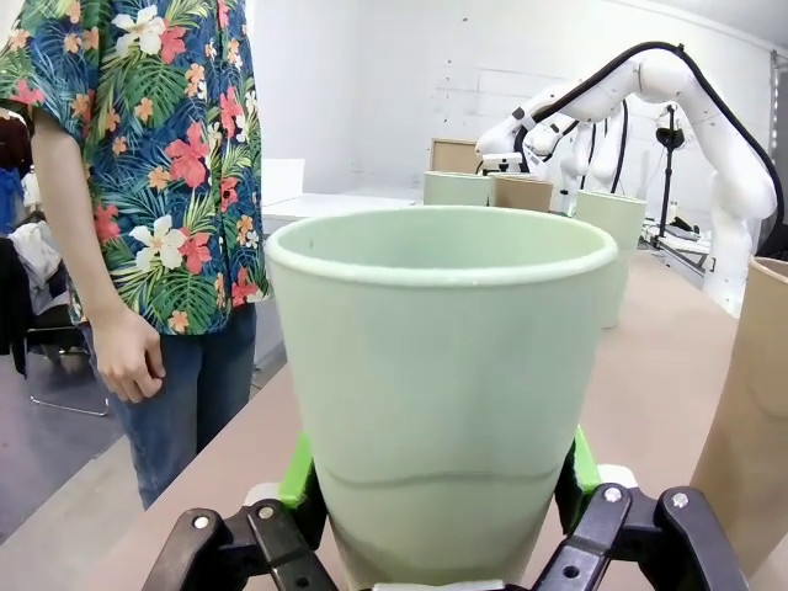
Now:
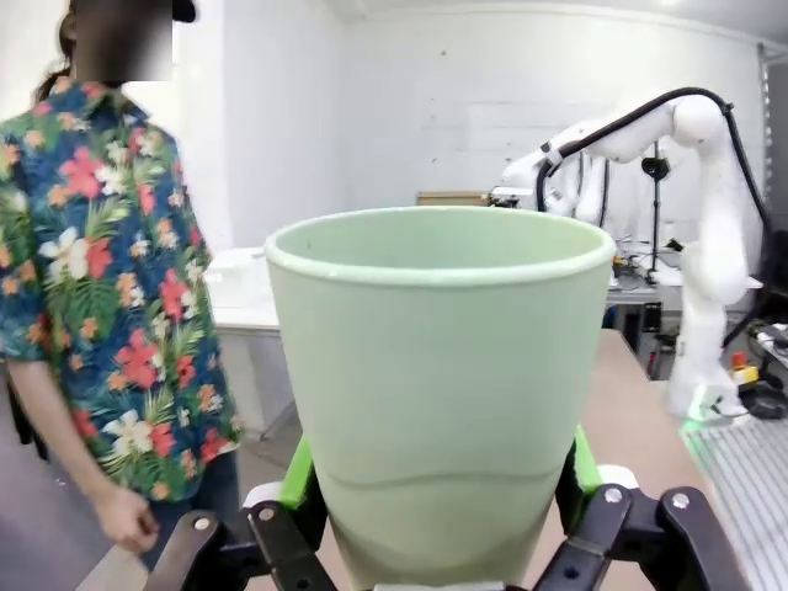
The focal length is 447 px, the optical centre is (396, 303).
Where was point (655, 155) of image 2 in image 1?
[670, 126]
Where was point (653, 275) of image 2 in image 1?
[661, 240]
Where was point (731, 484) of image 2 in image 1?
hidden
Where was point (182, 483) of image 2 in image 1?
[209, 311]
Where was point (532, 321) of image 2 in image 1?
on the gripper
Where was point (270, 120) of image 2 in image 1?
[293, 53]
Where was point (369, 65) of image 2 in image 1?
[389, 23]
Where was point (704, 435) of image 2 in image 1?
hidden
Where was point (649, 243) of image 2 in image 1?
[655, 217]
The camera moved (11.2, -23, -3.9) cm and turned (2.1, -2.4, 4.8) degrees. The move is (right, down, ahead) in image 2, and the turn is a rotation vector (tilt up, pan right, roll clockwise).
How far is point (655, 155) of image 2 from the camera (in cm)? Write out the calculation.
Match in image 1: (670, 126)
Lens distortion: too large to triangulate
Estimated depth: about 189.2 cm
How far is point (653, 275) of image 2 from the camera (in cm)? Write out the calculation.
Match in image 1: (661, 240)
Lens distortion: too large to triangulate
Estimated depth: about 203.5 cm
